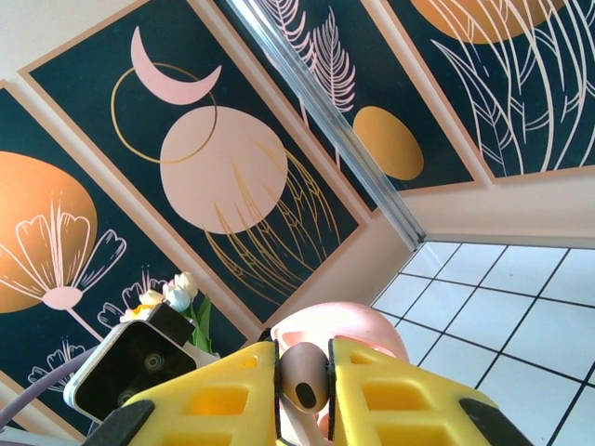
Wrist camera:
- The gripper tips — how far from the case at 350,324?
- 2.1 centimeters
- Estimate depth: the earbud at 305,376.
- 8.6 centimeters
